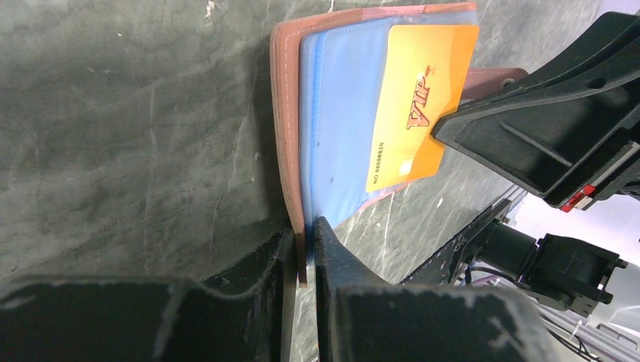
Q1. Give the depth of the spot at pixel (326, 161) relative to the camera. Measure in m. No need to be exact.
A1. About 0.13 metres.

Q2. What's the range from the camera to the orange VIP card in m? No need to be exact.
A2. Roughly 0.16 metres from the viewpoint.

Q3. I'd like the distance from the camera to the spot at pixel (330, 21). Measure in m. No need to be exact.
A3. About 0.11 metres.

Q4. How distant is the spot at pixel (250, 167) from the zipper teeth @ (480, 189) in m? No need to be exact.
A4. I can't spot any zipper teeth.

